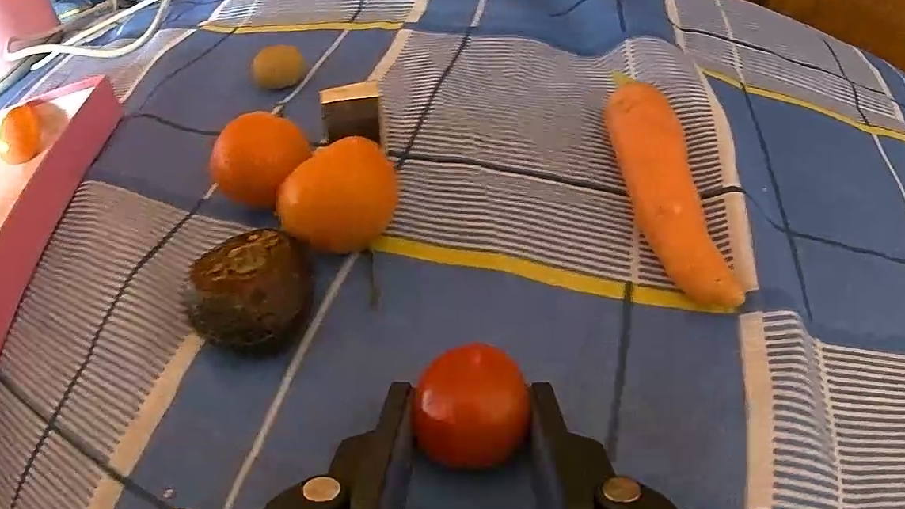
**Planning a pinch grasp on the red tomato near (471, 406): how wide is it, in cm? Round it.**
3 cm.

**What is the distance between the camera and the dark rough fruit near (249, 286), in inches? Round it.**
5 in.

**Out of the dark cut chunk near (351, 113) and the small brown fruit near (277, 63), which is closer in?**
The dark cut chunk.

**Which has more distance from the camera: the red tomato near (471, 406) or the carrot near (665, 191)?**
The carrot.

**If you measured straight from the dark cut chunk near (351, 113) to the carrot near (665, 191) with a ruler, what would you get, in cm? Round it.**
12 cm.

